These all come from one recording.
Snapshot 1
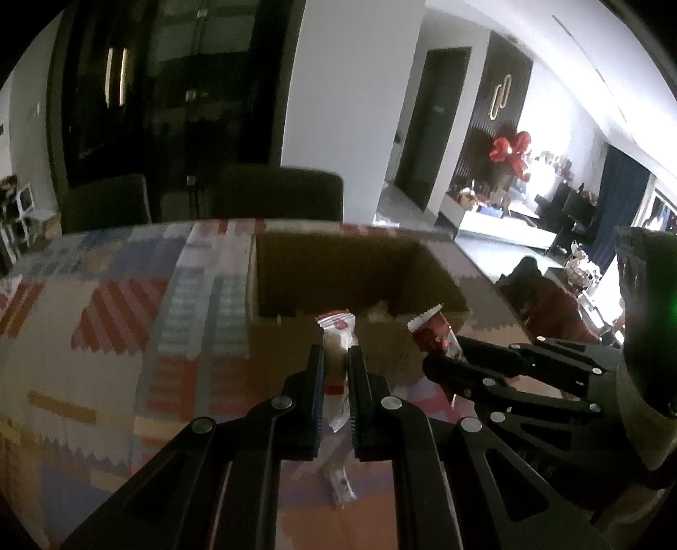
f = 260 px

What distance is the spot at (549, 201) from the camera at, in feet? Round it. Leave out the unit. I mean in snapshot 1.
8

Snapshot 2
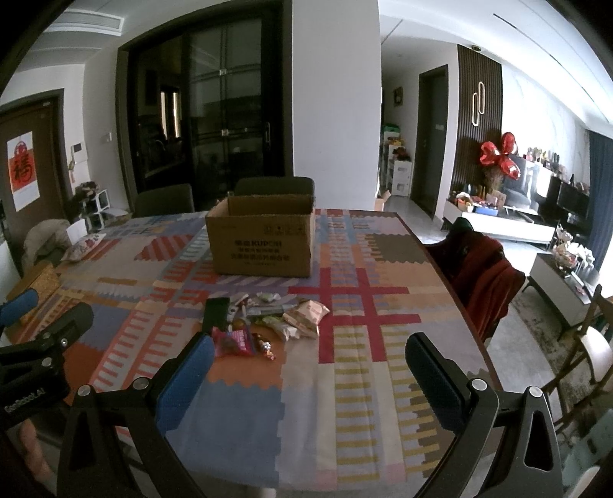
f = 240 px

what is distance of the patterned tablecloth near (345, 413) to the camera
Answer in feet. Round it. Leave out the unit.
1

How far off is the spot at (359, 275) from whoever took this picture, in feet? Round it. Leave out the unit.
2

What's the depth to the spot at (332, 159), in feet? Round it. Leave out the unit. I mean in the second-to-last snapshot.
4

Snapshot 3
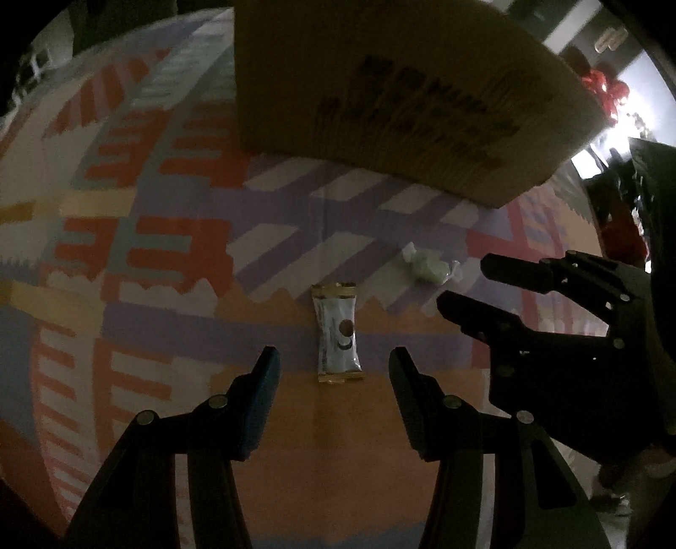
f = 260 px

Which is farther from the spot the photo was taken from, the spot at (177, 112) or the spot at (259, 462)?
spot at (177, 112)

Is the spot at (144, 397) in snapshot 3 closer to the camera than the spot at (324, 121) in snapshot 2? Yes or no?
yes

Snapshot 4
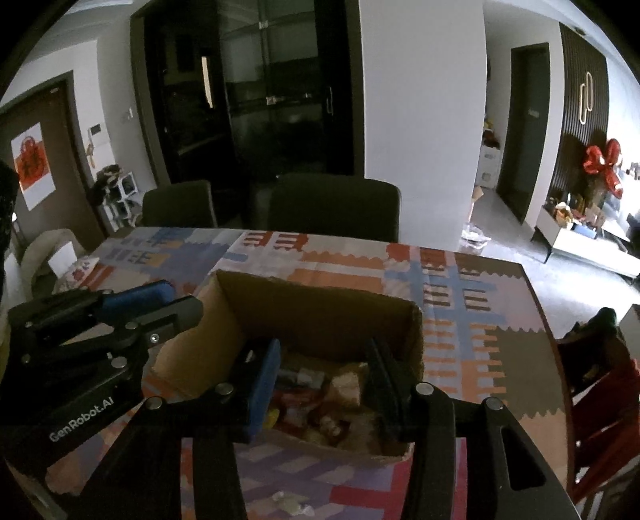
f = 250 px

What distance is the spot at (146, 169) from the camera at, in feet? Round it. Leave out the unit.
5

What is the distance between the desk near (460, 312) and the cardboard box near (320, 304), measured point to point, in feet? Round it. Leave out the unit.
1

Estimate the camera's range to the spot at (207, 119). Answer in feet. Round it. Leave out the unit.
4

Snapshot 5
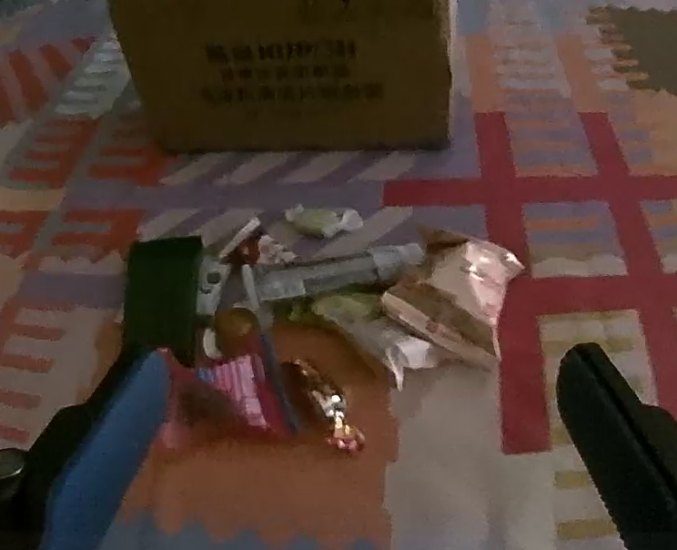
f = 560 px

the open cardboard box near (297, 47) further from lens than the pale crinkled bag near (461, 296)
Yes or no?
yes

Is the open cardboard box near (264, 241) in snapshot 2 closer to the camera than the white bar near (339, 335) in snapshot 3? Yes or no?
no

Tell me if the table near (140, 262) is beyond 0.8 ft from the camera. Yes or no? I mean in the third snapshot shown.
no

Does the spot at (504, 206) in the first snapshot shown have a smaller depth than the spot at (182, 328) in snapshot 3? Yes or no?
no

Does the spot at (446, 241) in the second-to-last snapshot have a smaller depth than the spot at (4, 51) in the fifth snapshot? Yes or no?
no

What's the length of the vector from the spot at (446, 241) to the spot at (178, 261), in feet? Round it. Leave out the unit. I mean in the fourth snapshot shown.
5

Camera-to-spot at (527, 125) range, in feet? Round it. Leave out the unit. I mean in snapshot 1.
6

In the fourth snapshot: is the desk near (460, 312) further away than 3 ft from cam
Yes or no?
no

